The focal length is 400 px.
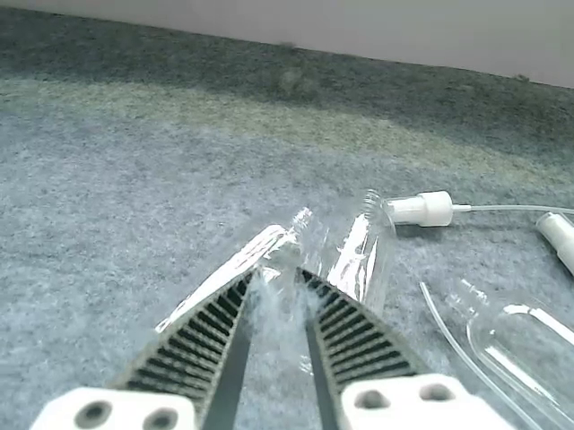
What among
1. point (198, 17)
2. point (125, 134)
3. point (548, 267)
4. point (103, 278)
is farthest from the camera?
point (198, 17)

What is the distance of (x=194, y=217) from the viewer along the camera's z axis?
260 millimetres

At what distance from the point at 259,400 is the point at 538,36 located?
42.7 cm

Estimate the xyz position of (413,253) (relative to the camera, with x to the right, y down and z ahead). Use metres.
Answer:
(0.080, 0.024, 0.257)

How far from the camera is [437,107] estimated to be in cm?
37.7

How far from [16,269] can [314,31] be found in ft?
1.149

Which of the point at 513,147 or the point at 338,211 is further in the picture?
the point at 513,147

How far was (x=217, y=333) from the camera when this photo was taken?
0.101 meters

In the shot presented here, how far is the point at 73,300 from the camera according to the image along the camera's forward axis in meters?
0.214

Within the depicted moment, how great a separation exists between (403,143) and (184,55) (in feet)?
0.760

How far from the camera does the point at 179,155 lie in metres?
0.300

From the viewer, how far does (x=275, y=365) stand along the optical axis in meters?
0.200

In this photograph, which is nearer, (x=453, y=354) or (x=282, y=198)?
(x=453, y=354)

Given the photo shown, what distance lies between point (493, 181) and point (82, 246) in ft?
0.956

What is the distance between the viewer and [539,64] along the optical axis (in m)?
0.419

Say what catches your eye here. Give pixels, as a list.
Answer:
- uncapped bottle (273, 245)

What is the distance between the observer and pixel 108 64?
14.90 inches

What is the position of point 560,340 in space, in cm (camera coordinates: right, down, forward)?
(15.1, 6.9, 22.4)
